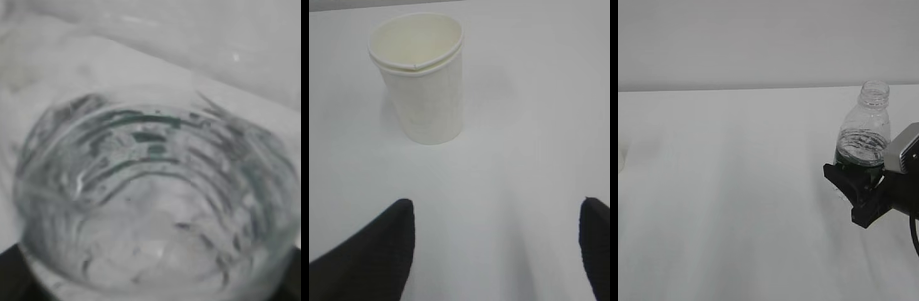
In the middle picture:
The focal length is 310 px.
will need to grip the paper cup near (418, 78), how wide is it
Tell me briefly.
=> Close to 2.2 inches.
Measure the paper cup near (418, 78) for me, longest side. Tell me briefly.
=> Around 4.0 inches long.
What's the distance to the paper cup near (418, 78) from the camera position? Tell me briefly.
=> Close to 7.9 inches.
